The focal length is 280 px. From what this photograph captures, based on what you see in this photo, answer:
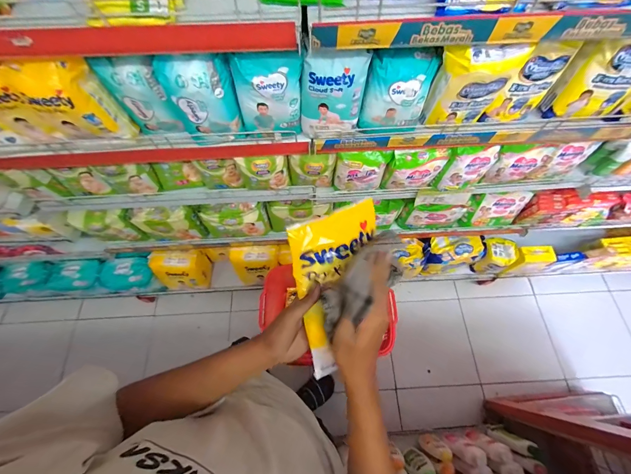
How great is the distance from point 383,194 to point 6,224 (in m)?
1.20

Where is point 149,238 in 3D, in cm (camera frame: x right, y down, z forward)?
(-64.8, 0.6, 111.1)

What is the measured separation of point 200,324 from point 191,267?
39.1 cm

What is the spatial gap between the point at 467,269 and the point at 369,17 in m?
1.23

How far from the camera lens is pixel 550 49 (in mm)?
522

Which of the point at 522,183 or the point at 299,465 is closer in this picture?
the point at 299,465

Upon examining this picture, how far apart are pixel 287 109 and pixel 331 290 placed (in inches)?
16.47

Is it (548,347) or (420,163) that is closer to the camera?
(420,163)

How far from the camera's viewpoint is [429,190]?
0.86 meters

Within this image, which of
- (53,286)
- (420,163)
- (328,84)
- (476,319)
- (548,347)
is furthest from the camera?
(476,319)

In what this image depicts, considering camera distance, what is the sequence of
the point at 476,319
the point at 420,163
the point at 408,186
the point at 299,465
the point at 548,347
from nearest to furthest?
1. the point at 299,465
2. the point at 420,163
3. the point at 408,186
4. the point at 548,347
5. the point at 476,319

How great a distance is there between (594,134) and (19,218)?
1594 mm

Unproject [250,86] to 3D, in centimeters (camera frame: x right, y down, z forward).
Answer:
(-12.3, -28.5, 53.6)

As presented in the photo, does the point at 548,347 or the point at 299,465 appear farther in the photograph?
the point at 548,347

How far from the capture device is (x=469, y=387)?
4.222 ft

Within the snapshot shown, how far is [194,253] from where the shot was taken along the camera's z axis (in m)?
1.19

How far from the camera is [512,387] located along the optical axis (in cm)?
123.6

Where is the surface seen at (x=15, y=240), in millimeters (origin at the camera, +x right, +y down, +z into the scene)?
(-1010, 12, 957)

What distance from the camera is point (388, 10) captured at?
0.44 metres

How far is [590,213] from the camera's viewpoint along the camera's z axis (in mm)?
1068

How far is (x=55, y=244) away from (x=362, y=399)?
1215 mm

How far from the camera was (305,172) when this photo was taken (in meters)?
0.78

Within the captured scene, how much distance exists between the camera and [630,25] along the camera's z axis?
17.92 inches
